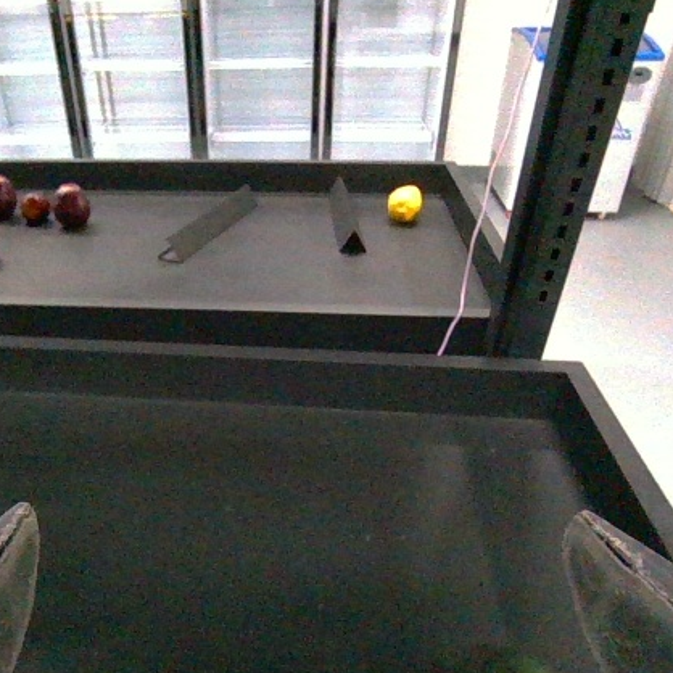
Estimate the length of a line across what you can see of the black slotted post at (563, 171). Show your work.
Actual size ≈ 7.0 cm
Edges: (525, 159), (594, 181)
Apparent size = sqrt((594 - 525)^2 + (181 - 159)^2) = 72 px
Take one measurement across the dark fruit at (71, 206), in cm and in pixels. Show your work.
Actual size ≈ 9.2 cm
Edges: (71, 184), (71, 229)
Apparent size = 229 - 184 = 45 px
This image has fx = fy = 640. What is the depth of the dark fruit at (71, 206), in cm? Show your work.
Depth = focal length * actual size / apparent size = 640 * 9.2 / 45 = 130.8 cm
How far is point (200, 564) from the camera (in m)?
0.59
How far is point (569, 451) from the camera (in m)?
0.71
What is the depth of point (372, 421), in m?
0.77
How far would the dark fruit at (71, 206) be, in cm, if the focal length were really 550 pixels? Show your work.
Depth = focal length * actual size / apparent size = 550 * 9.2 / 45 = 112.4 cm
